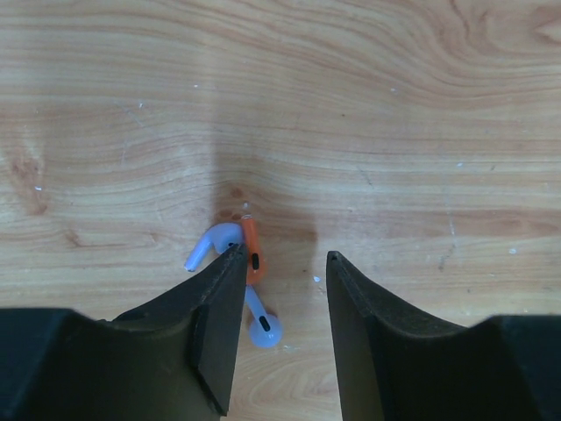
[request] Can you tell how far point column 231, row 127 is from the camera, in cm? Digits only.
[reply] 15.3
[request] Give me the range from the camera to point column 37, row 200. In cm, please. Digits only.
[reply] 15.2
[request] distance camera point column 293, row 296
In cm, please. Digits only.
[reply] 17.2
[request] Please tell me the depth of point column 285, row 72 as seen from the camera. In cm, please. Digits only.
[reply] 15.0
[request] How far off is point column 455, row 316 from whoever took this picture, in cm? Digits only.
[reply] 18.2
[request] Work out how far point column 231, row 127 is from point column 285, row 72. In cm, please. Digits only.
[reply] 3.4
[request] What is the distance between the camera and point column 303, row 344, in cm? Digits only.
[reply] 17.8
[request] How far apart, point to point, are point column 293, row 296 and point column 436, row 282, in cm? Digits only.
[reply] 7.5
